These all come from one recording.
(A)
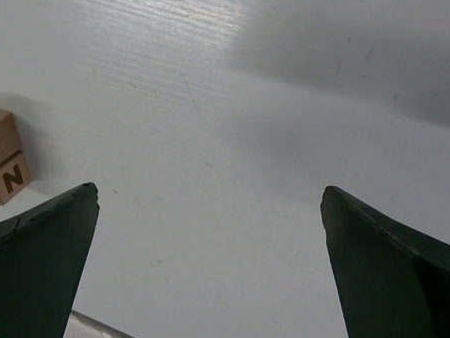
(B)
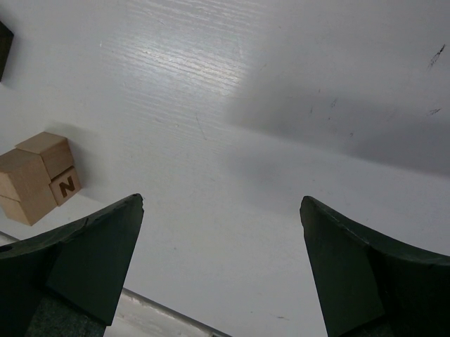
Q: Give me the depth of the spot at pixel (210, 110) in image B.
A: I'd say 190 mm.
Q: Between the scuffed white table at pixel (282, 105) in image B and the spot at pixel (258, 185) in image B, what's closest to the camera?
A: It looks like the scuffed white table at pixel (282, 105) in image B is nearer.
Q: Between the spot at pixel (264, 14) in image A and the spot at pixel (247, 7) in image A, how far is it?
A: roughly 8 mm
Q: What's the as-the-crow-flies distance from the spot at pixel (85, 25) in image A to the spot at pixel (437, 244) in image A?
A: Roughly 192 mm.
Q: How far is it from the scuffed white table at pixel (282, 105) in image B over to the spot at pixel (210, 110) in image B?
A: Just about 49 mm.
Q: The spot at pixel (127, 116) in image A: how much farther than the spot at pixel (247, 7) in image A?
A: I'd say 62 mm.
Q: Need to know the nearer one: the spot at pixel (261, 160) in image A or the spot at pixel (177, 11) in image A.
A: The spot at pixel (177, 11) in image A is nearer.
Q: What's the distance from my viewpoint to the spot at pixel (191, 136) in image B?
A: It's about 207 mm away.
